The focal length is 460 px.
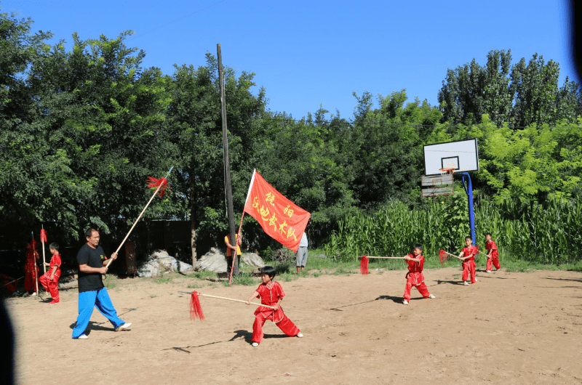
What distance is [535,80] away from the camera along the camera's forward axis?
35.9m

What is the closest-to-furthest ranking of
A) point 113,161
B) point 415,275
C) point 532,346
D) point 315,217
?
point 532,346, point 415,275, point 113,161, point 315,217

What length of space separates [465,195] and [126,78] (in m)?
14.4

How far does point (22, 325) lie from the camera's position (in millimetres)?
9312

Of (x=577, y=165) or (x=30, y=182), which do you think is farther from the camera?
(x=577, y=165)

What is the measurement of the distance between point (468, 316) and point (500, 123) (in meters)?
31.4

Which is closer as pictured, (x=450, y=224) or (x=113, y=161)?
(x=113, y=161)

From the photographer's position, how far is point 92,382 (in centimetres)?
570

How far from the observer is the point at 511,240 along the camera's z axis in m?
18.2

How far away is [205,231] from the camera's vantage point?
20.9m

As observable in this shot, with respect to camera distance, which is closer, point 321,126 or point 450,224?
point 450,224

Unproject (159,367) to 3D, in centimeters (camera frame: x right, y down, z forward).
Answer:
(-178, 237, 627)

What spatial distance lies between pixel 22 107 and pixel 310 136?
22.7 m

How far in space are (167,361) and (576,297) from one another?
29.5 ft

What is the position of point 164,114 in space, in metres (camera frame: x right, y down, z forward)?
(-4.85, -3.01, 17.83)

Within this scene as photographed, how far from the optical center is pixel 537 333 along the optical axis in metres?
7.42

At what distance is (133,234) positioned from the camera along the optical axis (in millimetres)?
19156

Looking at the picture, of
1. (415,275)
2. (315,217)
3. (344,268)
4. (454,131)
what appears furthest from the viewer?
(454,131)

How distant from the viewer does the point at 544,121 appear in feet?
113

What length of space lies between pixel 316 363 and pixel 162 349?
8.22 ft

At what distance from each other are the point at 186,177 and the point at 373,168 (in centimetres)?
1181

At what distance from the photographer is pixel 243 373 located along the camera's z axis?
5.92m

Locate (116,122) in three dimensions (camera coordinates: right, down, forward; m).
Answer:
(-5.90, -2.38, 15.70)
